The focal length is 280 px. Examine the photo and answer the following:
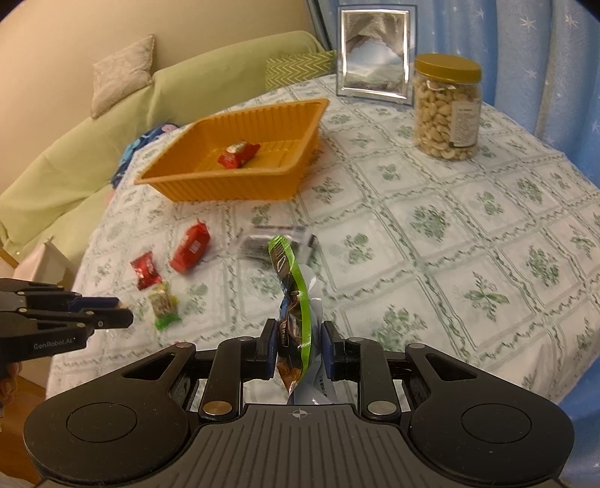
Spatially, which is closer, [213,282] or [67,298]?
[67,298]

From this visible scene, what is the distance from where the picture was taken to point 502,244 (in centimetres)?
23.2

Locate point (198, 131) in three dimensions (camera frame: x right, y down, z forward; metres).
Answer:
(-0.194, -0.246, 0.477)

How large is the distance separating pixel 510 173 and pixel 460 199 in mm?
117

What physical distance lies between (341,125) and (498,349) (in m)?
0.423

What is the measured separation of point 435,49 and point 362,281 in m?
0.766

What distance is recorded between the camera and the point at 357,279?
0.252 metres

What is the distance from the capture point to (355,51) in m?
0.448

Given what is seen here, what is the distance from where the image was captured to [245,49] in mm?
1155

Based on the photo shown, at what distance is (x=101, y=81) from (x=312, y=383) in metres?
1.874

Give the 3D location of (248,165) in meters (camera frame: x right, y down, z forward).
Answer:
(-0.081, -0.151, 0.429)

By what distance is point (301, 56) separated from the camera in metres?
1.026

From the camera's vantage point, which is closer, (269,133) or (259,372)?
(259,372)

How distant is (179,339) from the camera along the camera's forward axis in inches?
9.90

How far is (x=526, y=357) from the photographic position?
157 millimetres

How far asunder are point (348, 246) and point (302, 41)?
1.467m

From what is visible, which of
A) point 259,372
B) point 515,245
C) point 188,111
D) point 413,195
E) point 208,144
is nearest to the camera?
point 259,372

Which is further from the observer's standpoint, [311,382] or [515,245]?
[515,245]

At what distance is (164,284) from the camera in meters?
0.295

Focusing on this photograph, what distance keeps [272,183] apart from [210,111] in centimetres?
128.6

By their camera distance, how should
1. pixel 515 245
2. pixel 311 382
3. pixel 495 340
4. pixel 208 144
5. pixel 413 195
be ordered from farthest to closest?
1. pixel 208 144
2. pixel 413 195
3. pixel 515 245
4. pixel 495 340
5. pixel 311 382

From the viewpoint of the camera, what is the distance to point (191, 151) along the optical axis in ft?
1.523

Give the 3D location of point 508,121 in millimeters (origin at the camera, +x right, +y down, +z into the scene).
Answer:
(420, -277, 396)
